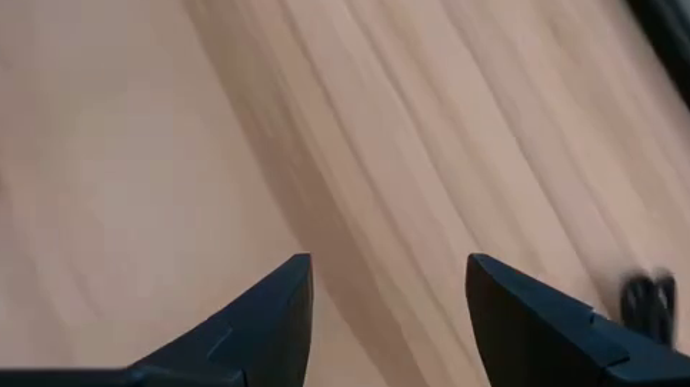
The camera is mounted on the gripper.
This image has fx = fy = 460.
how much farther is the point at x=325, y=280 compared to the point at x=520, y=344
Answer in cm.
15.5
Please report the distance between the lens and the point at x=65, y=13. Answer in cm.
23.7
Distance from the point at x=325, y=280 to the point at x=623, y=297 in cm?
16.6
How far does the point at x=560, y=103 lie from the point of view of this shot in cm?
29.0
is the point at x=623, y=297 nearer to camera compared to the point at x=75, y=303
Nope
